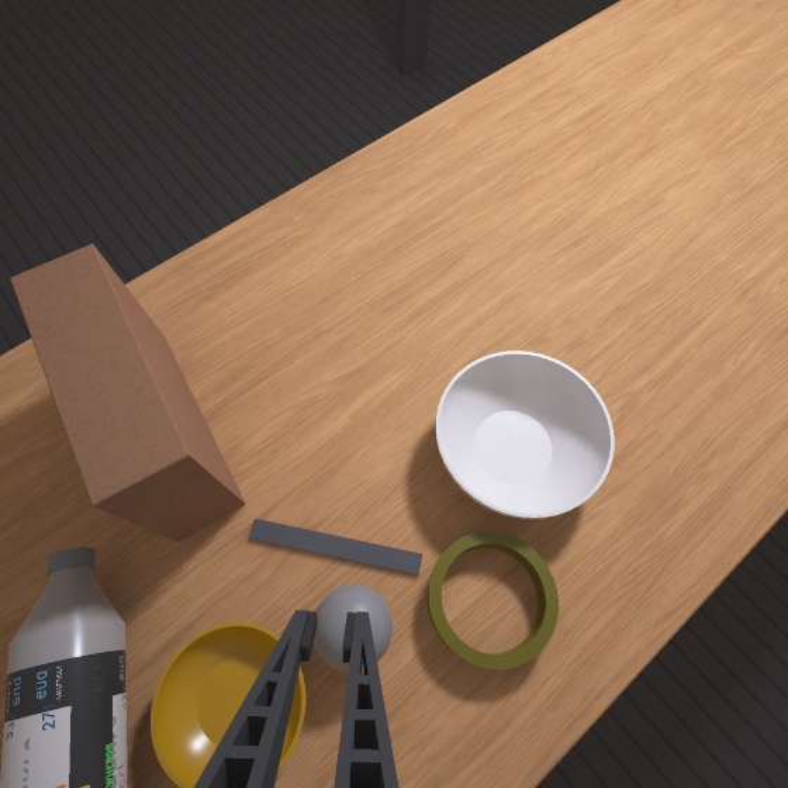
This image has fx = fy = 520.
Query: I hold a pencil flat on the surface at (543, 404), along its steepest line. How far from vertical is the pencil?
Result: 53 deg
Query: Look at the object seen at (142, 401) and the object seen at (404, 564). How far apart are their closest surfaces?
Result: 1.5 cm
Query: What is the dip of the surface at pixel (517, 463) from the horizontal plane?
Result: 0 deg
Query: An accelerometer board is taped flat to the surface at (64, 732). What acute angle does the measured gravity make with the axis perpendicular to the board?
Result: 26 deg
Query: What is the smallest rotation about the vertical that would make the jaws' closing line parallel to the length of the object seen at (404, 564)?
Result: 10 deg
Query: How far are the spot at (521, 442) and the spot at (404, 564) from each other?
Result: 14.4 cm
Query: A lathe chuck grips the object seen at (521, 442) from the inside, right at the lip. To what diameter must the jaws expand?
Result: 13.4 cm
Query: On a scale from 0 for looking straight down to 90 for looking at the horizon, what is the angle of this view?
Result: 25 deg
